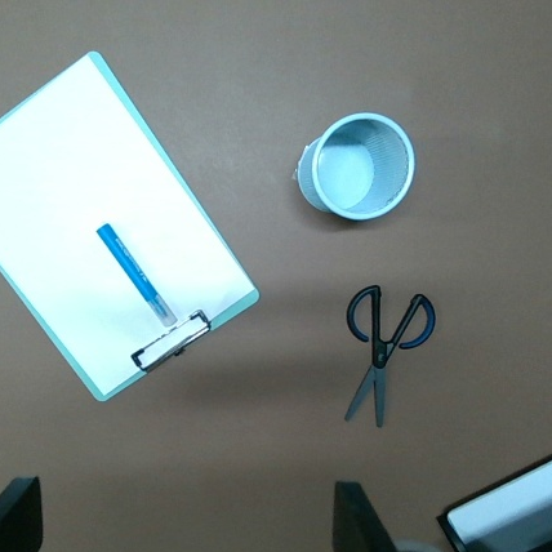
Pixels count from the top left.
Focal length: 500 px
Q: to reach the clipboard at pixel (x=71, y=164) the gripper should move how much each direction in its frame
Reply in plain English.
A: 14.8 cm to the left, 17.2 cm up and 38.5 cm forward from the fingertips.
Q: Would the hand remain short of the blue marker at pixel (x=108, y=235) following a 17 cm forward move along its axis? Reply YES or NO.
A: YES
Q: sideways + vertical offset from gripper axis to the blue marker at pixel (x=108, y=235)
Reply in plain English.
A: Aligning the claw with the blue marker at pixel (x=108, y=235) in the tool frame takes 10.8 cm to the left and 9.7 cm up.
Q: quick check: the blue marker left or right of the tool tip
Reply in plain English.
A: Left for the blue marker.
